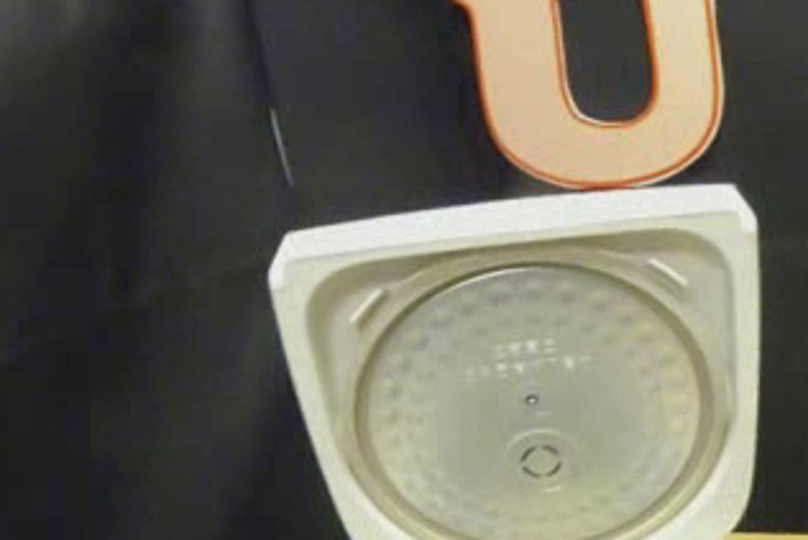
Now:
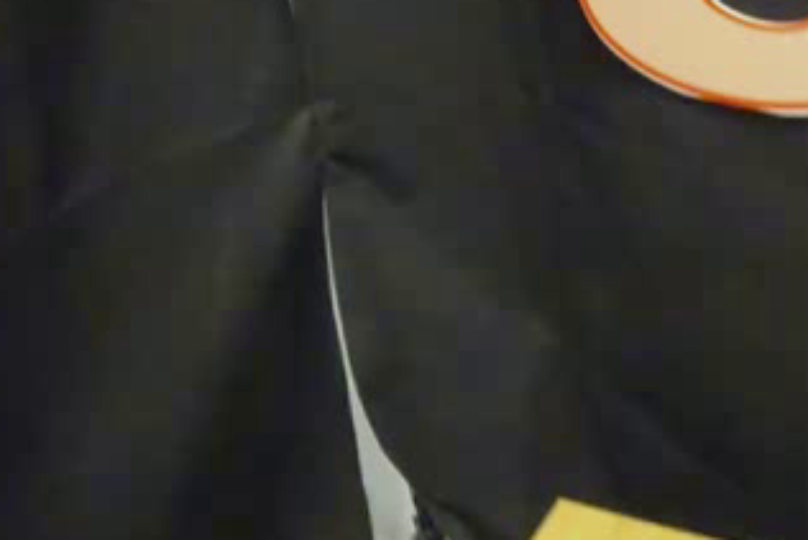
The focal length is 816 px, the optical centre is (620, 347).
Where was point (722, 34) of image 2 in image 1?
[587, 138]
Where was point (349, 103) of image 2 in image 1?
hidden
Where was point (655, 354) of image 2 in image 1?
hidden
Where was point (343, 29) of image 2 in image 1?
[325, 178]
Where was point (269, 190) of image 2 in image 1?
hidden
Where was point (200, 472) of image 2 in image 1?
[236, 526]
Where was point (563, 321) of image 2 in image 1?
hidden
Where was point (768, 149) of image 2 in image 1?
hidden
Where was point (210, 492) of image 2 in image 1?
out of view
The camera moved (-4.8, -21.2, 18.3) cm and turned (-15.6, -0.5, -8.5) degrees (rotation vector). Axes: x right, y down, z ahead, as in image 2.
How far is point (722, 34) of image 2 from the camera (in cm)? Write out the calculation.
In image 1: (587, 138)
Lens distortion: too large to triangulate
Depth by eye ≈ 56.4 cm
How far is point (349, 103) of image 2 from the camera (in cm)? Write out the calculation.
In image 1: hidden, so can't triangulate
Depth by eye ≈ 75.2 cm
